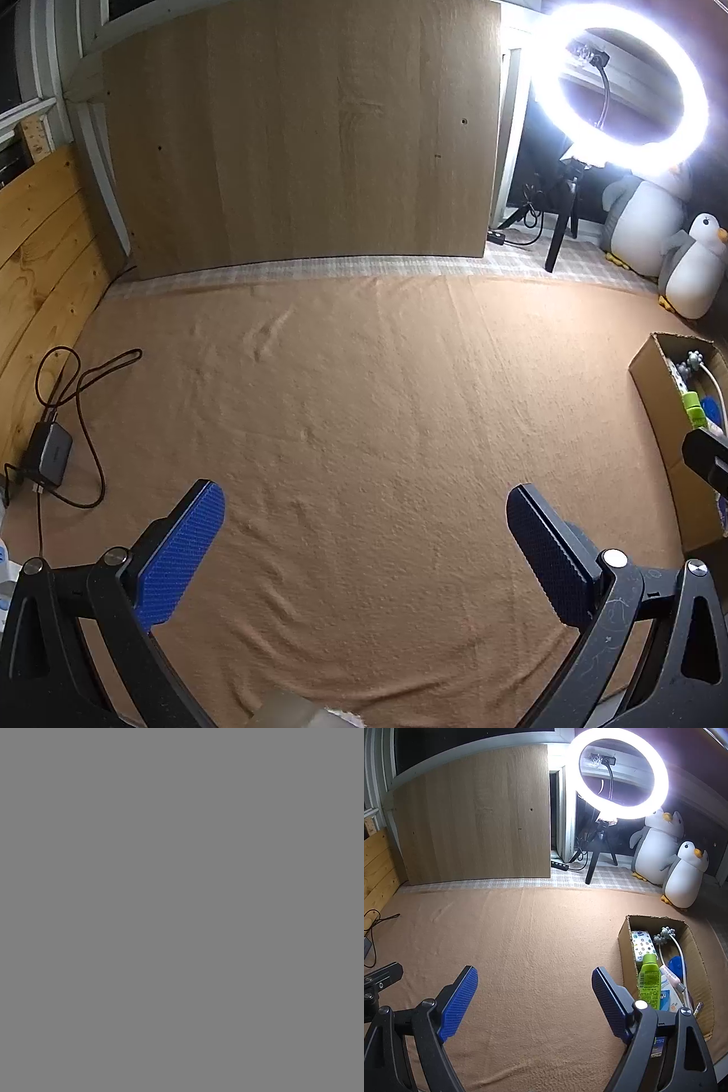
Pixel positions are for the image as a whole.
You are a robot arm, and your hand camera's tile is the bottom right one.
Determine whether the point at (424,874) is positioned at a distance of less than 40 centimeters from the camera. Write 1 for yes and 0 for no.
0

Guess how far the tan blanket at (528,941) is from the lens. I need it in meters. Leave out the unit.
0.344

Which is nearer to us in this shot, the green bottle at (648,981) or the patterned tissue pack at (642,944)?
green bottle

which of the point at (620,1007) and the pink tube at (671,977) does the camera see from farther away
pink tube at (671,977)

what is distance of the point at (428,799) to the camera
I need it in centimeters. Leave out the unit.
36.1

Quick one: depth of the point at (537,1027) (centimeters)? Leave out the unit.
22.2

